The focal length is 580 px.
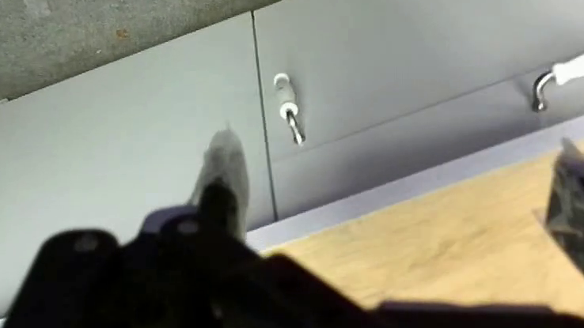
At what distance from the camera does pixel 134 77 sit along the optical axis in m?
0.930

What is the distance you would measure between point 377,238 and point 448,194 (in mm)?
58

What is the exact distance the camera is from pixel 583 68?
0.484 meters

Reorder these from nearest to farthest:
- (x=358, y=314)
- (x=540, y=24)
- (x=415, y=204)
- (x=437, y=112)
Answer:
(x=358, y=314) → (x=415, y=204) → (x=437, y=112) → (x=540, y=24)

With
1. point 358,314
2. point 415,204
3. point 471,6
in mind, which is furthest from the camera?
point 471,6

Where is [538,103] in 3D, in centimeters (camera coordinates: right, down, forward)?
(20.1, -5.0, 47.8)

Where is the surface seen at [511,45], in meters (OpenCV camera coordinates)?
(0.224, -0.122, 0.592)

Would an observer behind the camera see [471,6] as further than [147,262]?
Yes

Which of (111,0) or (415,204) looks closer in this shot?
(415,204)

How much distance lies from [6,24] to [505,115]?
1017mm

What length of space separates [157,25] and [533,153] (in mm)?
912

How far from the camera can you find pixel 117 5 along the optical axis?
3.713 feet

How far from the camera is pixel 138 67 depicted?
0.970 m

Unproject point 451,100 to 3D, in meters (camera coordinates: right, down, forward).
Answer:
(0.147, -0.059, 0.537)

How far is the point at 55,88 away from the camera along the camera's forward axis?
1022 mm

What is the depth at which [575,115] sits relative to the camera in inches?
17.93

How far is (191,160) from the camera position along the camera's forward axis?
608 millimetres

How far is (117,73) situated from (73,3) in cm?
25.0

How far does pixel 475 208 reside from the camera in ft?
1.376

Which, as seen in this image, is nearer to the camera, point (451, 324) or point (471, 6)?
point (451, 324)

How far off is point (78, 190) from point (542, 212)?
0.464 metres

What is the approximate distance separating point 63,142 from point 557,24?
0.622 m

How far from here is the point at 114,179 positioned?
628 mm
